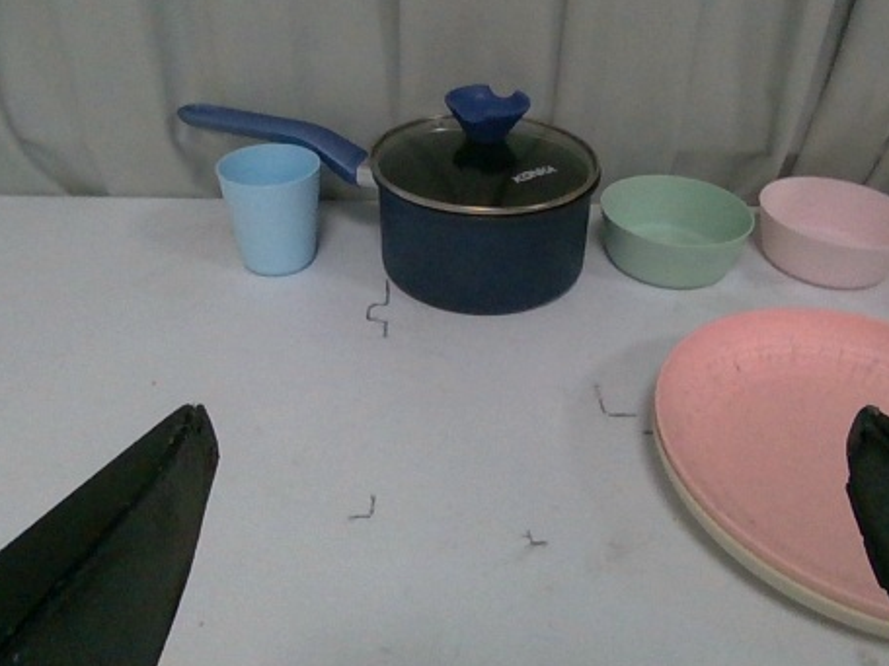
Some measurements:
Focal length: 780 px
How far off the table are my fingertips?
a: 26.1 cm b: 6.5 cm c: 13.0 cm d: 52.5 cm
a
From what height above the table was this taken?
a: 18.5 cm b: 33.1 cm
b
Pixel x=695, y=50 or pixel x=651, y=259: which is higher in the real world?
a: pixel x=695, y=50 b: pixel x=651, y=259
a
